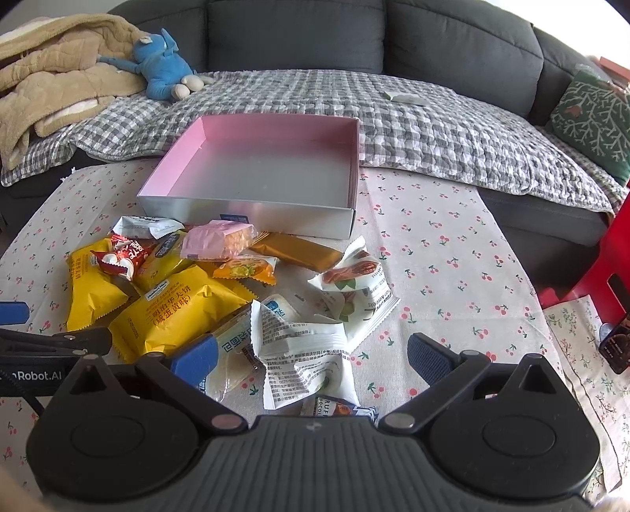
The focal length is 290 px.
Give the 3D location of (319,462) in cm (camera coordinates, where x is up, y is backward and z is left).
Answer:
(-3.3, -4.2, -0.1)

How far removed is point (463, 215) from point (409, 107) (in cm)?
24.5

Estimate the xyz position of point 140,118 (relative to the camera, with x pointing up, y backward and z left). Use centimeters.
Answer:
(34.7, -53.3, 40.1)

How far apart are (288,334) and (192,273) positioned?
0.09m

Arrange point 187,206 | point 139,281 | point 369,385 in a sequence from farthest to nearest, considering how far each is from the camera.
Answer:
point 187,206 → point 139,281 → point 369,385

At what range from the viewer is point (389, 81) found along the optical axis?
0.67 m

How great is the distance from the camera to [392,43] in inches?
27.88

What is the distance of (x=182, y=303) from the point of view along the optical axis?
0.20 metres

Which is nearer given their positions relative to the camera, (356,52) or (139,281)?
(139,281)

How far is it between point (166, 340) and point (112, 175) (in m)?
0.41

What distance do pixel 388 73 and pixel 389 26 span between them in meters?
0.17

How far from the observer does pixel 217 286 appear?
0.22 metres

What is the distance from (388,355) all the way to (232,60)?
93.1cm

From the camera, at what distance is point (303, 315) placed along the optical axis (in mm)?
248

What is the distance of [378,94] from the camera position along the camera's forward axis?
1.733 ft

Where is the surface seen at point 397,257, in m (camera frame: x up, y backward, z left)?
(0.011, -0.307, -0.092)

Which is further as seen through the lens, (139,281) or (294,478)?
(139,281)

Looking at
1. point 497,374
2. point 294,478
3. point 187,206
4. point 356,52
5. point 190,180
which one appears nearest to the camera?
point 294,478

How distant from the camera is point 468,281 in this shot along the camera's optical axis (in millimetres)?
287

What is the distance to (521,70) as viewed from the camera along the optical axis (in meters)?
0.64

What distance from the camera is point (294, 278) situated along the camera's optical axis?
0.28m

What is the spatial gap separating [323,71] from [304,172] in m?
0.55

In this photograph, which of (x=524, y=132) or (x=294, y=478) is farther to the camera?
(x=524, y=132)
